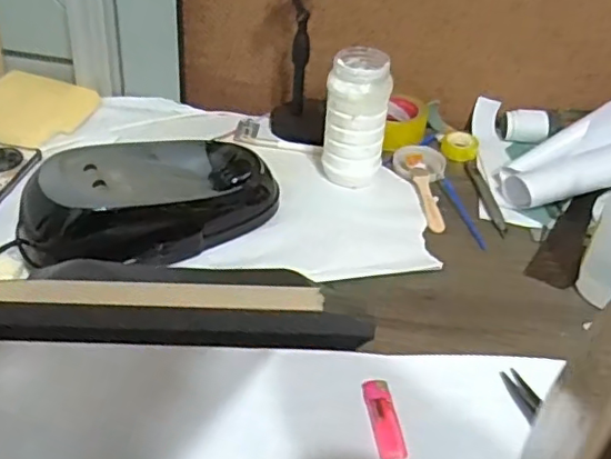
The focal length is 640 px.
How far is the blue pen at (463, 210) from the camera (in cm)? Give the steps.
Edge pixels: (442, 178), (485, 250)
Actual size across the line of sight ≈ 10.5 cm
Size in pixels = √((485 − 442)² + (250 − 178)²) = 84 px
Depth = focal length × actual size ÷ size in pixels = 640 × 10.5 ÷ 84 = 80.0 cm
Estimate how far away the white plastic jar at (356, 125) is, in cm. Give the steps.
Edge pixels: (363, 46), (351, 187)
Actual size across the line of sight ≈ 18.3 cm
Size in pixels = √((363 − 351)² + (187 − 46)²) = 142 px
Depth = focal length × actual size ÷ size in pixels = 640 × 18.3 ÷ 142 = 82.5 cm
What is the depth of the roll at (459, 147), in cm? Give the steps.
Edge pixels: (440, 147), (478, 147)
Actual size across the line of sight ≈ 5.6 cm
Size in pixels = 478 − 440 = 38 px
Depth = focal length × actual size ÷ size in pixels = 640 × 5.6 ÷ 38 = 94.3 cm
